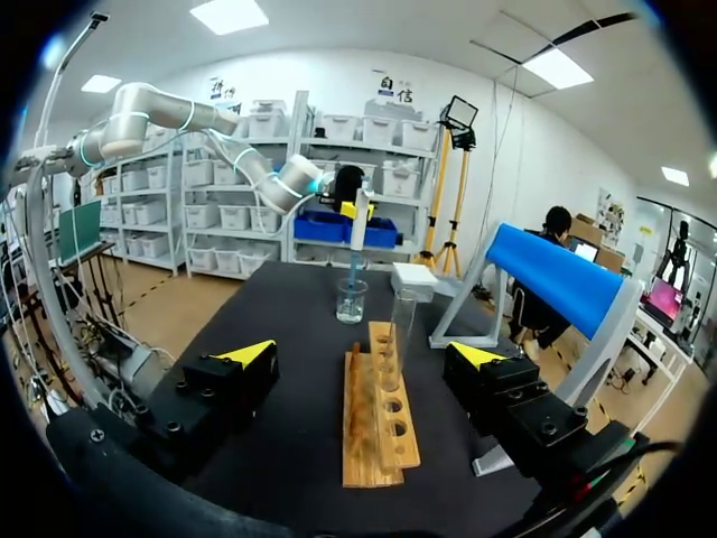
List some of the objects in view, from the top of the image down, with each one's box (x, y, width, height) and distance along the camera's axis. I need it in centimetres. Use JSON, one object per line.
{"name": "white storage bin", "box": [249, 111, 36, 28], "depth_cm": 166.9}
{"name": "white storage bin", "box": [322, 114, 38, 27], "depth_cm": 173.1}
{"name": "white storage bin", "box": [363, 117, 35, 30], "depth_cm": 171.5}
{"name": "white storage bin", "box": [401, 120, 37, 31], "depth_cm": 167.8}
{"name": "white storage bin", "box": [184, 160, 30, 27], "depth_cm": 164.8}
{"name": "white storage bin", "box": [382, 163, 37, 35], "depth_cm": 178.9}
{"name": "white storage bin", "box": [214, 163, 28, 22], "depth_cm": 174.9}
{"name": "white storage bin", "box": [185, 204, 35, 25], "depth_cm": 186.6}
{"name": "white storage bin", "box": [218, 205, 32, 26], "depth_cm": 190.3}
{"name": "white storage bin", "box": [250, 207, 30, 26], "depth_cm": 194.4}
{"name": "blue plastic bin", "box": [294, 211, 54, 32], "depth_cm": 185.8}
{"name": "white storage bin", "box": [239, 243, 40, 34], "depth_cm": 195.2}
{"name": "white box", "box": [187, 248, 30, 23], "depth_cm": 195.2}
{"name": "white box", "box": [391, 262, 47, 41], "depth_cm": 61.8}
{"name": "glass beaker", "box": [336, 278, 33, 46], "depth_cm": 48.8}
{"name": "glass beaker", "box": [380, 289, 38, 103], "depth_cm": 22.4}

